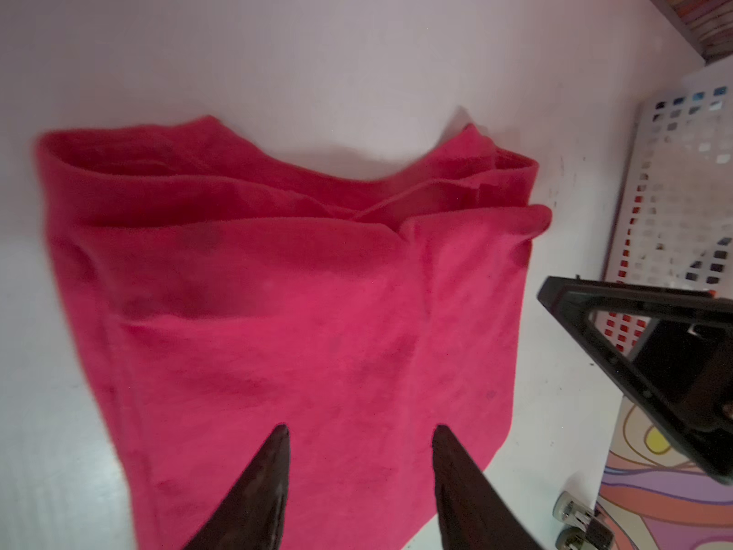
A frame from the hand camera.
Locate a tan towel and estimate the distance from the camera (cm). I can't tell, because I don't see any tan towel.
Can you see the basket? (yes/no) Yes.
